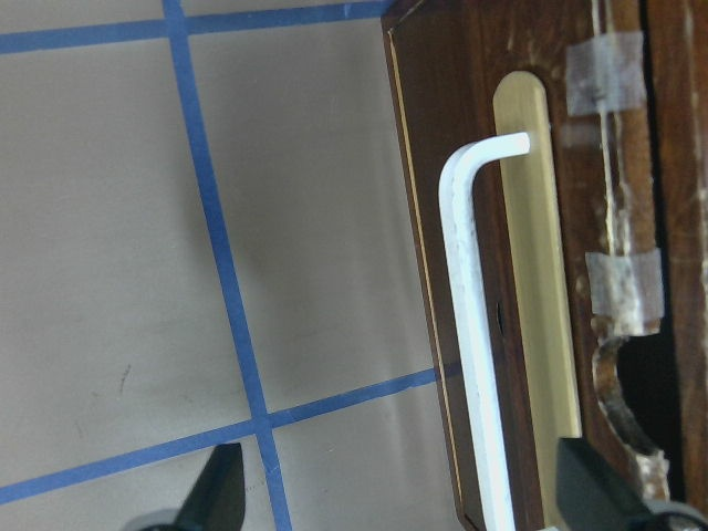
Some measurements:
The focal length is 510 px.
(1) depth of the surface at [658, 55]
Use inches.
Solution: 5.3 inches
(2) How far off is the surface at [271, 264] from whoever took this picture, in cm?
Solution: 31.6 centimetres
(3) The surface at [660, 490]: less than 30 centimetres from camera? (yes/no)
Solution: yes
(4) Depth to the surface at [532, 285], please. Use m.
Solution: 0.189 metres
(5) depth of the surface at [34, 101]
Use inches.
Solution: 10.7 inches
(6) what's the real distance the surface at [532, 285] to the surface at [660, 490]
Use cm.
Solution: 7.5 centimetres
